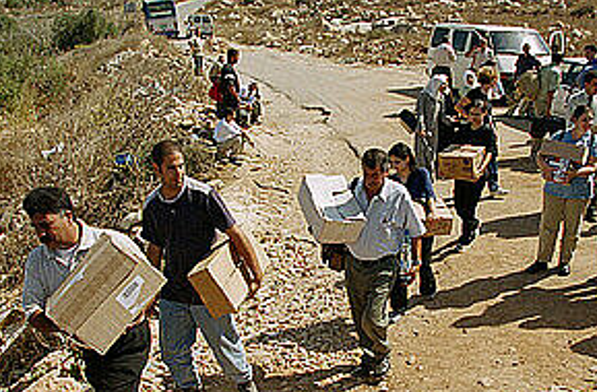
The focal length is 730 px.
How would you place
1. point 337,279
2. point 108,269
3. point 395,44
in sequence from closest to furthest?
point 108,269 < point 337,279 < point 395,44

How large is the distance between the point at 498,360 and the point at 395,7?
131ft

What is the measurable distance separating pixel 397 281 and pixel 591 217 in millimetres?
3891

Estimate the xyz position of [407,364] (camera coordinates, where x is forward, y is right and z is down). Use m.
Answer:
(5.54, 0.86, 1.31)

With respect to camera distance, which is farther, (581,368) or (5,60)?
(5,60)

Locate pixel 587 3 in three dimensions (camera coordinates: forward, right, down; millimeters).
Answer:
(37066, 14738, -9773)

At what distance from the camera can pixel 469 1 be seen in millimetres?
43609

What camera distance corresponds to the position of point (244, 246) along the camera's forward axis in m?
4.51

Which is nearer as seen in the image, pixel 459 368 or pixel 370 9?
pixel 459 368

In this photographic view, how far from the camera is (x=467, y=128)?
25.5 ft

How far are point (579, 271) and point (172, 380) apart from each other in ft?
13.6

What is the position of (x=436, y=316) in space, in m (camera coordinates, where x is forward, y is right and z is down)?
(6.32, 1.23, 1.07)

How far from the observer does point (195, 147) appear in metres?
11.3

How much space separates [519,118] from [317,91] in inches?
242

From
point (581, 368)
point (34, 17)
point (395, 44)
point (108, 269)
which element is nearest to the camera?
point (108, 269)

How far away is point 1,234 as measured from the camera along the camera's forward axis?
978cm

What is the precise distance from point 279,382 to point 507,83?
13.1m

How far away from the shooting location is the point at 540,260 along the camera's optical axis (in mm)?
7066

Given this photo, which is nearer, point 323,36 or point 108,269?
point 108,269

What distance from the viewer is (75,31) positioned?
3438cm

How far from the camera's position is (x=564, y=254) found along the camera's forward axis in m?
6.96

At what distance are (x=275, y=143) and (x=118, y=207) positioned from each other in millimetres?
4474

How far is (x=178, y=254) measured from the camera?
461 centimetres
